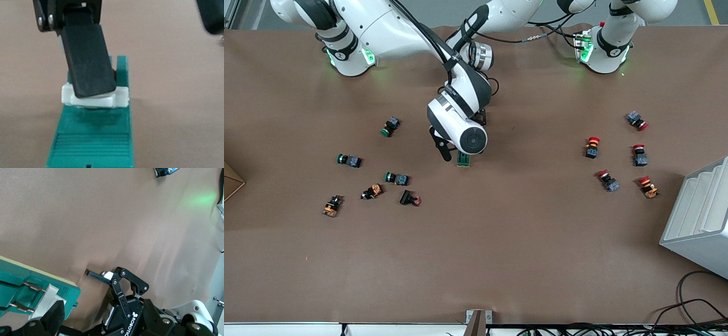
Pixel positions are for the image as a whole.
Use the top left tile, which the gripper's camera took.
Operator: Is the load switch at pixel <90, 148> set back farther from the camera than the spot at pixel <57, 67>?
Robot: Nope
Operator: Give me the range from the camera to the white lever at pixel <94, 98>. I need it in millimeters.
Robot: 165 mm
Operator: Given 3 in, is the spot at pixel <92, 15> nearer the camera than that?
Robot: Nope
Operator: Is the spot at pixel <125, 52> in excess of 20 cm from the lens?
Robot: Yep
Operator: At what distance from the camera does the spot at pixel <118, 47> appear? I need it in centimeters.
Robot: 37.7 cm
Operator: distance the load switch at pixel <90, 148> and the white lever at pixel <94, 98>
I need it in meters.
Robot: 0.029 m
